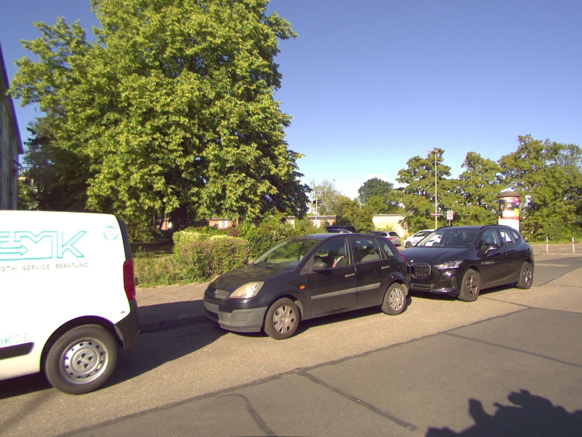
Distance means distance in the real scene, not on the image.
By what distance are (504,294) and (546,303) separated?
83 centimetres

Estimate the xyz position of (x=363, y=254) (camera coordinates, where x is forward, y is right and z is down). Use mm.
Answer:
(6992, 1378, 671)

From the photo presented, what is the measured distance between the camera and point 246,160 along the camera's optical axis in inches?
662

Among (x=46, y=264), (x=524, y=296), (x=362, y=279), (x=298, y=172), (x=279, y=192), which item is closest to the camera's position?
(x=46, y=264)

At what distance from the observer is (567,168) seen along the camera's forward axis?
36223mm

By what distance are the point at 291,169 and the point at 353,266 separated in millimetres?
15987

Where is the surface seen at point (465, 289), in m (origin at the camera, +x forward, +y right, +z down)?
(7.75, 3.66, 1.44)

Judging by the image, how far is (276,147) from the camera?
57.0 feet

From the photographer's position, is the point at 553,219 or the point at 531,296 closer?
the point at 531,296

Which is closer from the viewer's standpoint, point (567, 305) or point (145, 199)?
point (567, 305)

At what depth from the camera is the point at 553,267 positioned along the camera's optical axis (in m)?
12.0

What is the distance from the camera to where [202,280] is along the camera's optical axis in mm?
8690

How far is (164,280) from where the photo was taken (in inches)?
336

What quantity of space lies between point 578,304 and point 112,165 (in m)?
13.3

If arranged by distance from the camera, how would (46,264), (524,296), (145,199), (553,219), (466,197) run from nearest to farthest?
(46,264)
(524,296)
(145,199)
(553,219)
(466,197)

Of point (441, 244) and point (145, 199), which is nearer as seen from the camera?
point (441, 244)

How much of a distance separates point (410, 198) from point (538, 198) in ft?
40.2

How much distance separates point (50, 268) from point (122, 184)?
10.1m

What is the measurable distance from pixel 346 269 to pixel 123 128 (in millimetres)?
10929

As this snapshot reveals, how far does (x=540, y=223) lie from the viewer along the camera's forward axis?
3496 cm

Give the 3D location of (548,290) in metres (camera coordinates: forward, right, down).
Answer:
(8.04, 5.56, 1.51)

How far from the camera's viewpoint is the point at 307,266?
18.0ft

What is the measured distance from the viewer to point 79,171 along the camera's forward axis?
48.4ft
